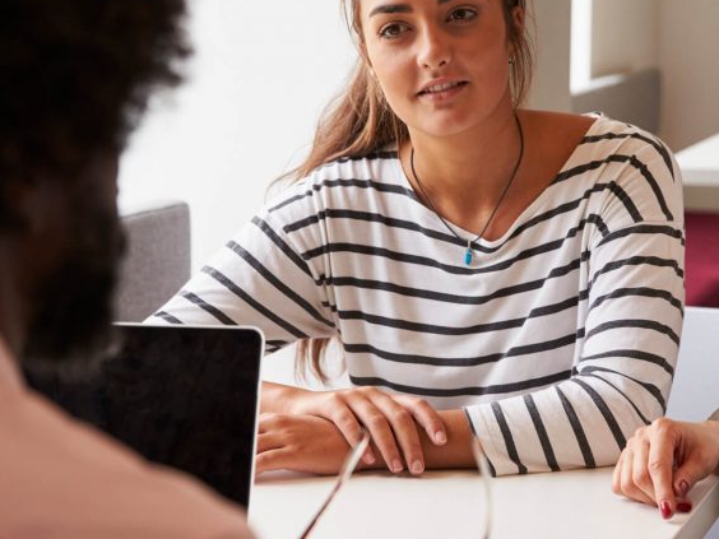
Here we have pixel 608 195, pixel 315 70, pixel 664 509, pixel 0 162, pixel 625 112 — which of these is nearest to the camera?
pixel 0 162

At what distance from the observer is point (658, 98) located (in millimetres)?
5097

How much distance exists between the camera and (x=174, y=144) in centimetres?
279

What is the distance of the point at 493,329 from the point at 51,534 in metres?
1.18

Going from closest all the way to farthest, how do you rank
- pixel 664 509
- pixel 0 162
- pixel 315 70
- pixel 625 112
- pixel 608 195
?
pixel 0 162 → pixel 664 509 → pixel 608 195 → pixel 315 70 → pixel 625 112

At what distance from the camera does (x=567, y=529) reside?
1.20 meters

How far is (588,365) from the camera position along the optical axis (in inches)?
57.0

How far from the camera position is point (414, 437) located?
1358 millimetres

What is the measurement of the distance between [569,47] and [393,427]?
2113mm

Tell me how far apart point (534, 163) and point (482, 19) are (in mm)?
184

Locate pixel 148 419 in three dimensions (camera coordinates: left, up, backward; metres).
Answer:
(0.16, -0.11, -1.07)

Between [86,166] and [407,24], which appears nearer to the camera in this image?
[86,166]

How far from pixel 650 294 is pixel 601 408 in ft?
0.55

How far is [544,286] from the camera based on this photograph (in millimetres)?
1562

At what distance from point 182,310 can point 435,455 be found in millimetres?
401

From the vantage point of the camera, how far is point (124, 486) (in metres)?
0.46

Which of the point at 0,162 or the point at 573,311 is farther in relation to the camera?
the point at 573,311

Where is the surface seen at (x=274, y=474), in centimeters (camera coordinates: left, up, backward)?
(8, -20, -138)

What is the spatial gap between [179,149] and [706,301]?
1393 mm

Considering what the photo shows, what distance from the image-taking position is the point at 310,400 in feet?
4.72

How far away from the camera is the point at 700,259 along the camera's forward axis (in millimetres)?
3900

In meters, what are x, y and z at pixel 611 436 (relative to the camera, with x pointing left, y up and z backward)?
(-0.25, -0.17, -1.37)

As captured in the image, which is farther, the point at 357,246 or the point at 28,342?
the point at 357,246
